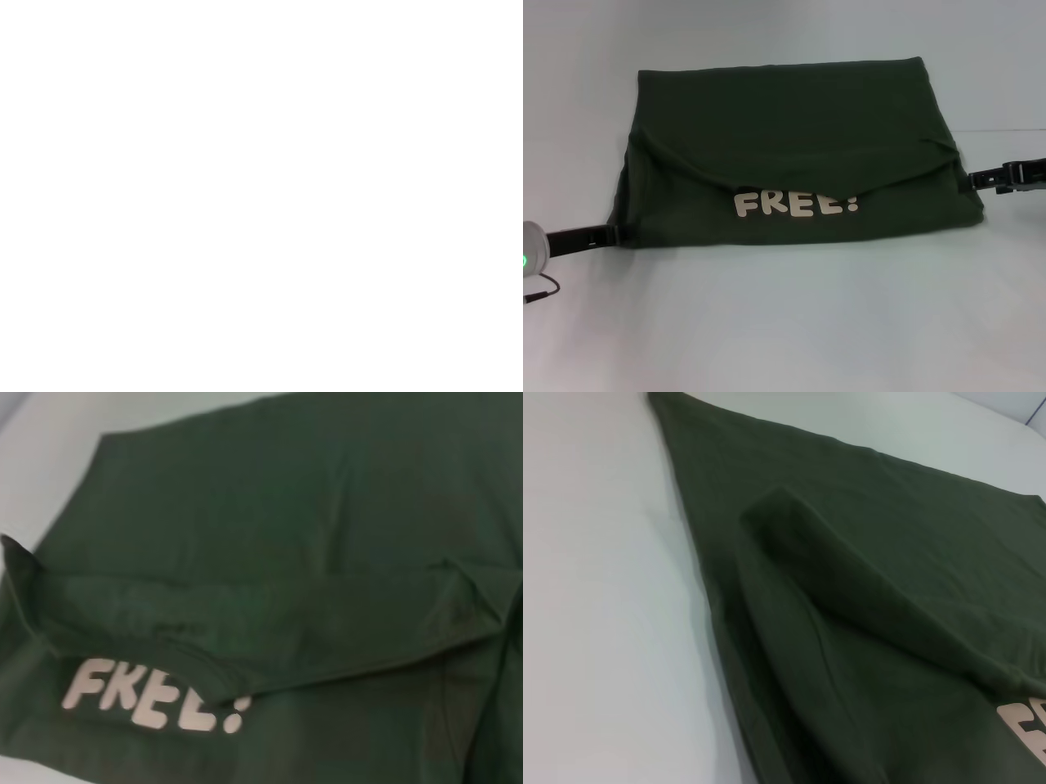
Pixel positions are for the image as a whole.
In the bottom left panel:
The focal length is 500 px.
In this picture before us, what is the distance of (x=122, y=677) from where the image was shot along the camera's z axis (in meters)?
0.415

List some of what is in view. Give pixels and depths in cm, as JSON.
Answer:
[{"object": "shirt", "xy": [289, 513], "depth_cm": 44.1}, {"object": "lettering", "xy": [150, 696], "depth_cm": 39.0}]

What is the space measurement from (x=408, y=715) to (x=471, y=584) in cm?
8.7

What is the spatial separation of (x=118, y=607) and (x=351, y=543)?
0.225 metres

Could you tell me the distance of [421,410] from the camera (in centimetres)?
44.2

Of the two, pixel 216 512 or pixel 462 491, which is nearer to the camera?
pixel 462 491

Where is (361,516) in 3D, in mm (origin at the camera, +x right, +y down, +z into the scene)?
(79, -57, 400)

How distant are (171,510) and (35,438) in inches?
16.36

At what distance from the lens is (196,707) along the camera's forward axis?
364mm

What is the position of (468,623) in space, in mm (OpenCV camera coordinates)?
(119, 20, 291)

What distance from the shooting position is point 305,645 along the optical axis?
0.352 metres

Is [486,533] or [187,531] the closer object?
[486,533]

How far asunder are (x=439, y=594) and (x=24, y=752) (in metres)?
0.344

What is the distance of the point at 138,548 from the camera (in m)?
0.511

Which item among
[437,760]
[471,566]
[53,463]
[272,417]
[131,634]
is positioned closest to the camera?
[437,760]

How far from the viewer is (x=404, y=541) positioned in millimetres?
366

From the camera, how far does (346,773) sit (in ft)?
0.945

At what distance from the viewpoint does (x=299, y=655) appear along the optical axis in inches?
13.75
